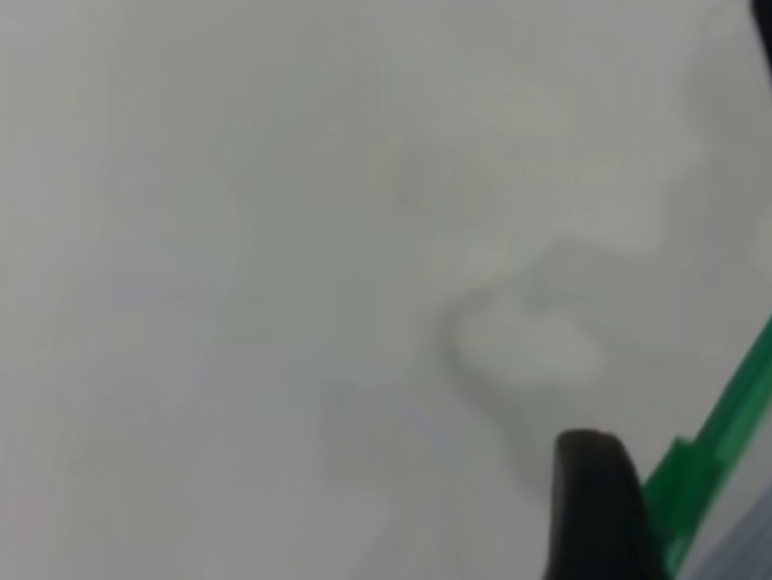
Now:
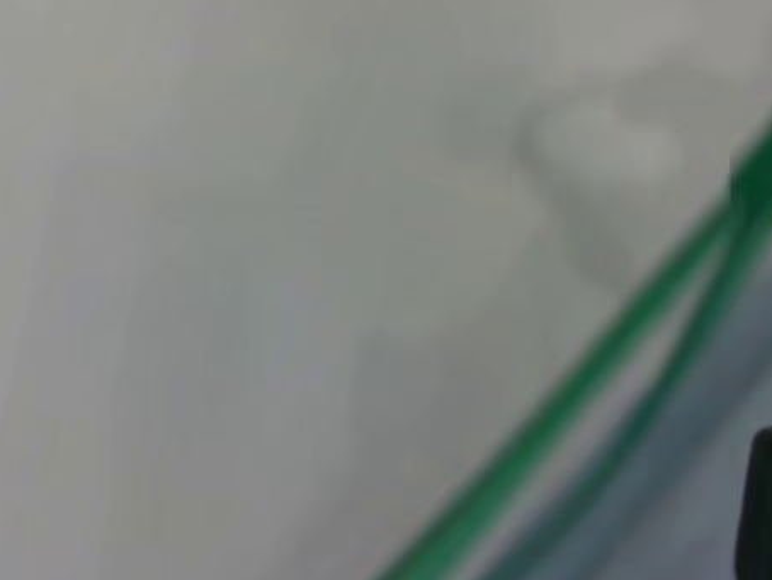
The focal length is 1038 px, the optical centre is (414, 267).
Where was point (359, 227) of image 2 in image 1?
[261, 382]
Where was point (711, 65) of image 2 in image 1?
[600, 206]
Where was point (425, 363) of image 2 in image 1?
[329, 525]
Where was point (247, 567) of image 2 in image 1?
out of view
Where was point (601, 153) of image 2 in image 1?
[498, 298]
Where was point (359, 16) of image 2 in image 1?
[258, 163]
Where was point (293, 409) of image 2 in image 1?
out of view
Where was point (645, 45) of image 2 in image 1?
[537, 187]
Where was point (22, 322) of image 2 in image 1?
out of view
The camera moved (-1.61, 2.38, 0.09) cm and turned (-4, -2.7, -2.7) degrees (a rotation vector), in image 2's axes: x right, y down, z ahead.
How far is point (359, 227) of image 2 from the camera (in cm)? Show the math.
Same point in image 1: (261, 382)
Lens distortion: small
Corrected for the turn = (261, 382) rotated by (4, 2.7, 2.7) degrees = (308, 303)
Disparity in y = 303 − 227 = 76 px
Pixels from centre = 303 − 267 = 36 px
Depth = (focal length × move down − pixels from centre × move ahead) ÷ disparity = (1038 × 2.38 − 36 × 0.09) ÷ 76 = (2470.44 − 3.24) ÷ 76 = 2467.2 ÷ 76 = 32.5 cm
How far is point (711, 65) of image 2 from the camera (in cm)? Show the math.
Same point in image 1: (600, 206)
Lens distortion: small
Corrected for the turn = (600, 206) rotated by (4, 2.7, 2.7) degrees = (657, 142)
Disparity in y = 142 − 65 = 77 px
Pixels from centre = 142 − 267 = -125 px
Depth = (focal length × move down − pixels from centre × move ahead) ÷ disparity = (1038 × 2.38 − (-125) × 0.09) ÷ 77 = (2470.44 − (-11.25)) ÷ 77 = 2481.69 ÷ 77 = 32.2 cm
